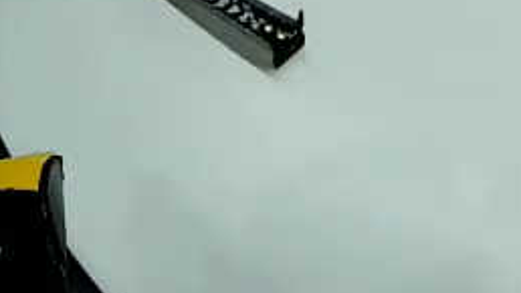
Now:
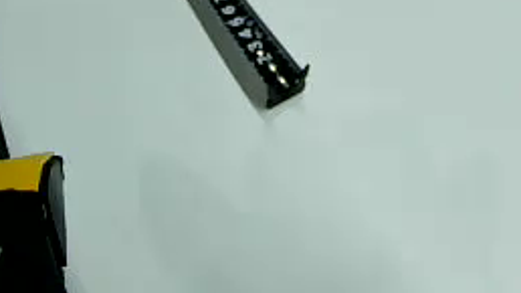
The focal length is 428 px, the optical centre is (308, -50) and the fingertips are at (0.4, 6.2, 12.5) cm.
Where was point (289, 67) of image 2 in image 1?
[284, 23]
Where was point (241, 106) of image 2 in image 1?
[244, 71]
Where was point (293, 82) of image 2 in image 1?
[291, 34]
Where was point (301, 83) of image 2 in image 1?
[300, 35]
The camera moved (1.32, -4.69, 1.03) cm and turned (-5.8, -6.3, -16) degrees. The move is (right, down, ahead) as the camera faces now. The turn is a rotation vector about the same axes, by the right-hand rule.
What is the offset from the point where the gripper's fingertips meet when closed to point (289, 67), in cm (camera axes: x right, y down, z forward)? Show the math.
Same point in image 1: (284, 23)
Lens distortion: small
Without the rotation = (284, 23) rotated by (5.8, 6.3, 16) degrees = (318, -23)
Shift in y = -23 − 67 = -90 px
Pixels from centre = -23 − (-50) = 27 px
Depth = (focal length × move down − pixels from centre × move ahead) ÷ shift = (428 × (-4.69) − 27 × 1.03) ÷ (-90) = (-2007.32 − 27.81) ÷ (-90) = -2035.13 ÷ (-90) = 22.6 cm
Right of the camera ≈ -1.0 cm
Down from the camera ≈ 6.4 cm
From the fingertips = (right, down, depth) − fingertips = (-1.0, 6.4, 22.6) − (0.4, 6.2, 12.5) = (-1.4, 0.2, 10.1) cm
Would the fingertips close on that exact spot? no
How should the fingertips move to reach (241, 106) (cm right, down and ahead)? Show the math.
Same point in image 1: (244, 71)
Lens distortion: small
Without the rotation = (244, 71) rotated by (5.8, 6.3, 16) degrees = (268, 10)
Shift in y = 10 − 106 = -96 px
Pixels from centre = 10 − (-50) = 60 px
Depth = (focal length × move down − pixels from centre × move ahead) ÷ shift = (428 × (-4.69) − 60 × 1.03) ÷ (-96) = (-2007.32 − 61.8) ÷ (-96) = -2069.12 ÷ (-96) = 21.6 cm
Right of the camera ≈ -3.6 cm
Down from the camera ≈ 8.3 cm
From the fingertips = (right, down, depth) − fingertips = (-3.6, 8.3, 21.6) − (0.4, 6.2, 12.5) = (-4.0, 2.1, 9.1) cm
Would the fingertips close on that exact spot? no
